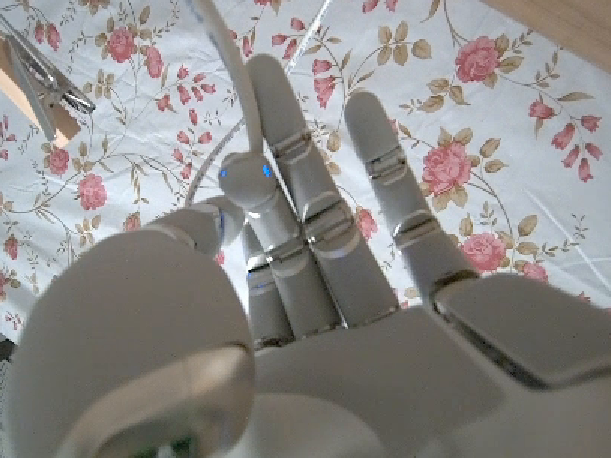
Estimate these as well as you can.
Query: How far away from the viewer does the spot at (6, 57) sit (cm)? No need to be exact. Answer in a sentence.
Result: The camera is separated from the spot at (6, 57) by 16 centimetres.
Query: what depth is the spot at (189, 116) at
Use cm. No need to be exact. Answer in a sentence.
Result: The spot at (189, 116) has a depth from the camera of 50 centimetres.
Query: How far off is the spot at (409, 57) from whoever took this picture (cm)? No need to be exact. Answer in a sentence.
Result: Relative to the camera, the spot at (409, 57) sits at a depth of 45 centimetres.
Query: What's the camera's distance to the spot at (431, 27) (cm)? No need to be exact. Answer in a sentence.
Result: From the lens, the spot at (431, 27) is about 45 centimetres away.
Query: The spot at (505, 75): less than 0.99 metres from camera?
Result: yes
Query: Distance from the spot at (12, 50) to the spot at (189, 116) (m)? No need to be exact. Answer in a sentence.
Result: The spot at (189, 116) and the spot at (12, 50) sit about 0.35 metres from each other.
